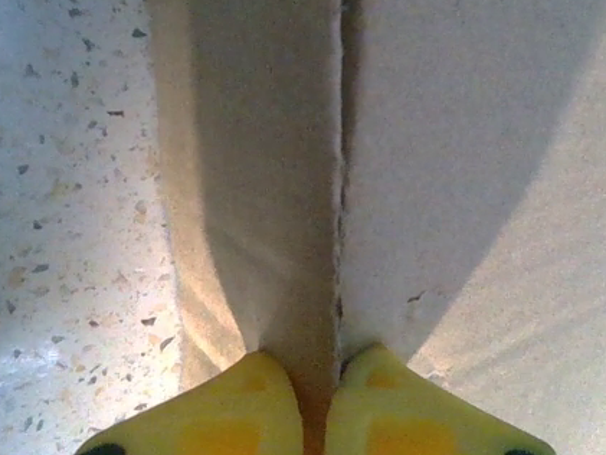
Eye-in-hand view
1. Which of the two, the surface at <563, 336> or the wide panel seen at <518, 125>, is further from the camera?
the surface at <563, 336>
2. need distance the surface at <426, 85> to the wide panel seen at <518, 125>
2.5 cm
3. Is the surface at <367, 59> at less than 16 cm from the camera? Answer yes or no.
yes
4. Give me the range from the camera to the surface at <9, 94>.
8.8 cm
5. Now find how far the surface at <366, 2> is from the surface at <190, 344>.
8.3 cm
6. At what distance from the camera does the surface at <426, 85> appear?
7.9 cm
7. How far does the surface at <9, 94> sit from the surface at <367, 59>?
5.8 cm
